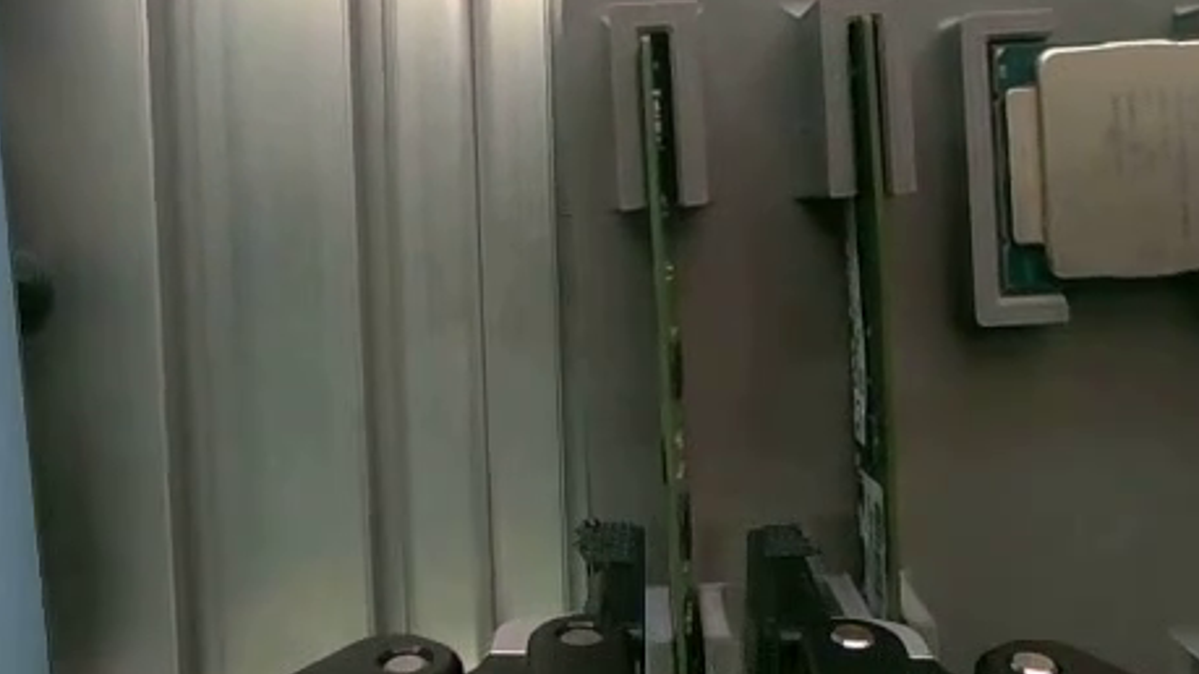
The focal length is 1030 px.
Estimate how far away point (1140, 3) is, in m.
0.201
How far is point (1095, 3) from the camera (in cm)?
20.1
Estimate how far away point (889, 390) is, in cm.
17.5
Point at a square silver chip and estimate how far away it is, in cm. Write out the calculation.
Pixel: (1140, 118)
Edge pixels: (1138, 42), (1147, 274)
Apparent size = √((1147 - 1138)² + (274 - 42)²) = 232 px
Real size ≈ 4.3 cm
Depth = focal length × real size / apparent size = 1030 × 4.3 / 232 = 19.1 cm
